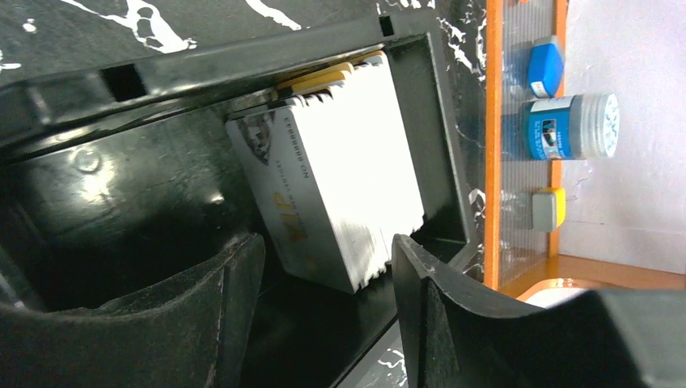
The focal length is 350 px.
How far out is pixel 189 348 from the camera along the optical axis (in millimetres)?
75

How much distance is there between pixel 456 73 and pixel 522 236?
20.2 centimetres

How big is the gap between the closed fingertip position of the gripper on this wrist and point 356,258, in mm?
16

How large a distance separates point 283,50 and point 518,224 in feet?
1.171

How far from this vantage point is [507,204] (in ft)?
1.184

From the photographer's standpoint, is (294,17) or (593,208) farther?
(593,208)

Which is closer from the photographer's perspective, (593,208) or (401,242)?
(401,242)

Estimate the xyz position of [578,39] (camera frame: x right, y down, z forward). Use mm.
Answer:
(316, -213, 466)

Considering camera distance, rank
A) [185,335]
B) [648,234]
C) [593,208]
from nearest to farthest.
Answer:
1. [185,335]
2. [648,234]
3. [593,208]

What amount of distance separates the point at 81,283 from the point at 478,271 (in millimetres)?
308

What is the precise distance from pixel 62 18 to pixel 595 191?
0.515m

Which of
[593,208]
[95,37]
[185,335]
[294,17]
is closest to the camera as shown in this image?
[185,335]

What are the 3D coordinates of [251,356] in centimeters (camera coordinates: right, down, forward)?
(-3.5, 6.0, 13.2)

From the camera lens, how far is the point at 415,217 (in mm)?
178

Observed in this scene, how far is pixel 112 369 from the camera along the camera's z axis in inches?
2.18

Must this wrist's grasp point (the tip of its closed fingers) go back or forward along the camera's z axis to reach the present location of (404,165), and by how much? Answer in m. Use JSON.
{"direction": "forward", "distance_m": 0.020}

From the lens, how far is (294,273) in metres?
0.178

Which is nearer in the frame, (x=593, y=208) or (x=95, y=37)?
(x=95, y=37)

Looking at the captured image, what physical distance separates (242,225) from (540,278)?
1.094 feet

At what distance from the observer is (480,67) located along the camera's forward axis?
32.5 centimetres

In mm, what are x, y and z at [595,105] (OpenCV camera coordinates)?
(230, -84, 316)

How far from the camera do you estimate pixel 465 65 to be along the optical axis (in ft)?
1.011

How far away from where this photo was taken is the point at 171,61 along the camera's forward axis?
8.3 centimetres

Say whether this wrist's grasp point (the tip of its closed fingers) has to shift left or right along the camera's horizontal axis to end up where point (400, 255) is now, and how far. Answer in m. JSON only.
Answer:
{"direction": "right", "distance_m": 0.028}

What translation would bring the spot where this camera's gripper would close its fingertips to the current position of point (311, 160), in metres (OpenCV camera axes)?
(-0.005, -0.032, -0.015)

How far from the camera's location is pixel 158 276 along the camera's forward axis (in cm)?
14.9

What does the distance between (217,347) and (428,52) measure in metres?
0.136
